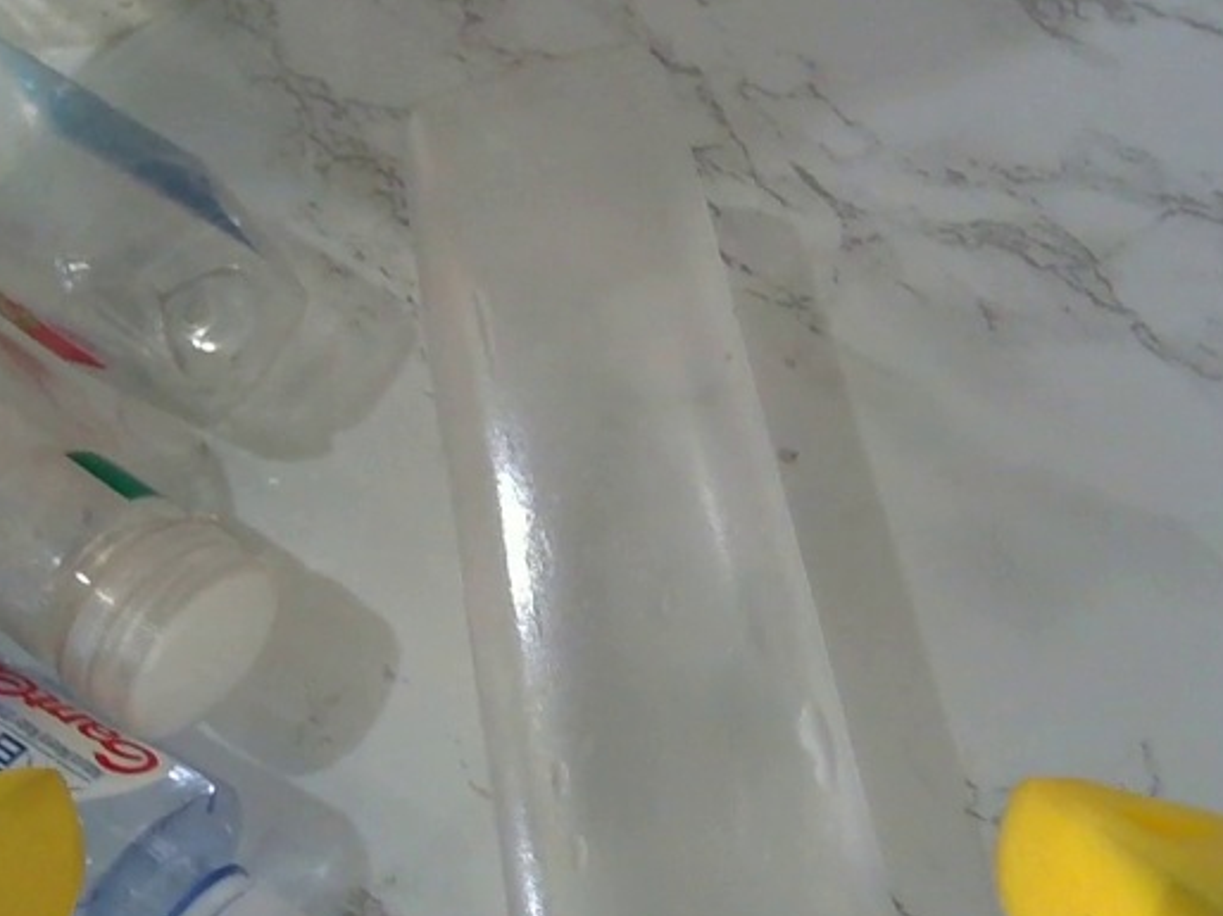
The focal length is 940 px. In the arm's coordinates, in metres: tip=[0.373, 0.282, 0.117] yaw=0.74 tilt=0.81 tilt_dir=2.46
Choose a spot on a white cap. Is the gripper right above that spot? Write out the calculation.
White cap: at (177, 619)
Where the gripper would land: (586, 823)
Error right in the image ~ -0.075 m
Error up in the image ~ 0.033 m
Image right, in the arm's axes = (cos(yaw), sin(yaw)) = (cos(0.74), sin(0.74)) = (0.738, 0.674)
Image up, in the arm's axes = (-sin(yaw), cos(yaw)) = (-0.674, 0.738)
Move = error right * image right + error up * image up = -0.075 * (0.738, 0.674) + 0.033 * (-0.674, 0.738) = (-0.078, -0.026) m
New position = tip + move = (0.373, 0.282) + (-0.078, -0.026) = (0.295, 0.256) m
Distance to move = sqrt((-0.078)**2 + (-0.026)**2) = 0.082 m
Lined up (within 0.02 m)? 0.082 >= 0.02, so no
